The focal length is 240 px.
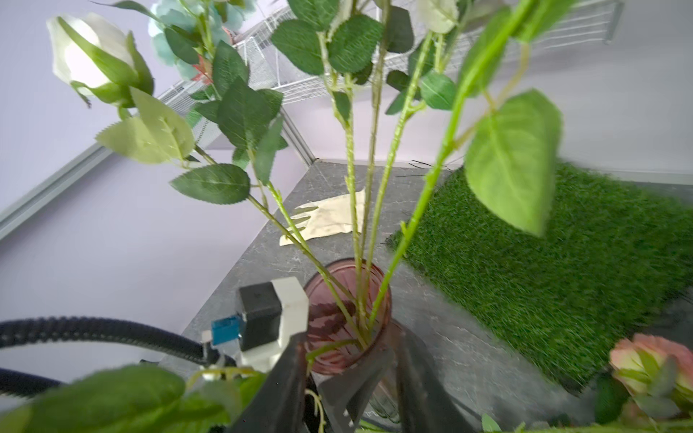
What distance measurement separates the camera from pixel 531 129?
0.09 metres

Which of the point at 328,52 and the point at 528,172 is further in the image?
the point at 328,52

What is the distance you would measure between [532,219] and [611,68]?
42.2 centimetres

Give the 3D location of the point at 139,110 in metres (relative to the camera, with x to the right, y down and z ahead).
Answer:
(-0.136, -0.065, 0.159)

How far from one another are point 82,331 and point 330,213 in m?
0.54

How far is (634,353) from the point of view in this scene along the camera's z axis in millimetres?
251

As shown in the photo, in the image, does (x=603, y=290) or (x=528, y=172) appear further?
(x=603, y=290)

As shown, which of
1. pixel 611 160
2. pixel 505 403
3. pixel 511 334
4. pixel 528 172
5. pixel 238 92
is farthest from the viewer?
pixel 611 160

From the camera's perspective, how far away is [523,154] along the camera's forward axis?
8.9 centimetres

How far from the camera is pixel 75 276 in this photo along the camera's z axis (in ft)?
1.68

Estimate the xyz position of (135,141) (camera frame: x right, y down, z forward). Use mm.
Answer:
(-146, -49, 167)

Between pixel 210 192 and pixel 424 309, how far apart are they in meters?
0.36

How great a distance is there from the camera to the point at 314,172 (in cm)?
83.6

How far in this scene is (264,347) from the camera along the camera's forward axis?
0.17 meters

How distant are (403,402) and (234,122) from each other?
8.27 inches

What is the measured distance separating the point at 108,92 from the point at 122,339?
0.497ft

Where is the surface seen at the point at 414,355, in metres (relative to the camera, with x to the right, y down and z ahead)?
(0.022, 0.042, 0.080)

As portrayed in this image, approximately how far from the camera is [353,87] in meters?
0.17

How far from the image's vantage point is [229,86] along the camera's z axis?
0.20 meters

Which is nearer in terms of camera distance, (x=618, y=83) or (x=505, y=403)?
(x=505, y=403)

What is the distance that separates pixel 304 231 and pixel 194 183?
0.47 metres

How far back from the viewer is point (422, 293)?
42.0 centimetres

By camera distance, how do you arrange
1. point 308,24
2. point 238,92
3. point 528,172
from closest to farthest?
point 528,172 → point 308,24 → point 238,92
